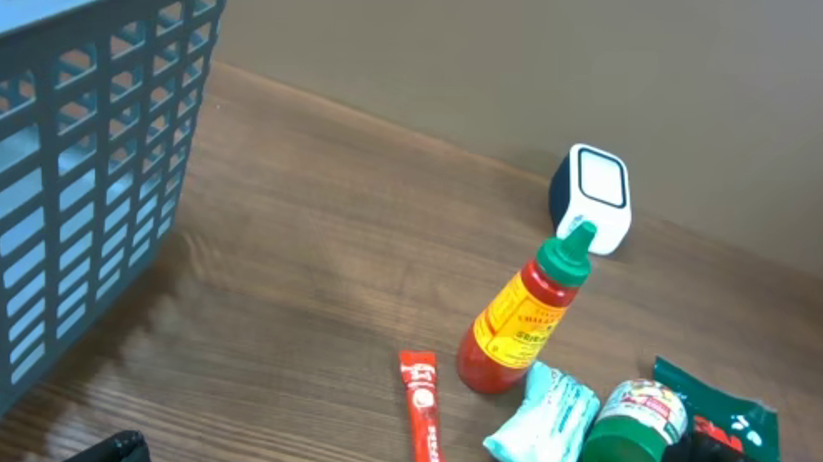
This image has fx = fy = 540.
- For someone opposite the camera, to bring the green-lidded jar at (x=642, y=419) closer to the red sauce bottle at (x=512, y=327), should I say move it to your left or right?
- right
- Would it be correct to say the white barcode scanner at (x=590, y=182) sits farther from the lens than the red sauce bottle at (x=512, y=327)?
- yes
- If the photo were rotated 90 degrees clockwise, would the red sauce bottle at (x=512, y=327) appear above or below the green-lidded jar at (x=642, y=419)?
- above
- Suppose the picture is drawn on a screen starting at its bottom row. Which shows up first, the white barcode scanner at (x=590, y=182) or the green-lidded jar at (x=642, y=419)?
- the green-lidded jar
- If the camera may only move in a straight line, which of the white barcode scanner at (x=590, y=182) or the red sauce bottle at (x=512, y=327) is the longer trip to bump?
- the white barcode scanner
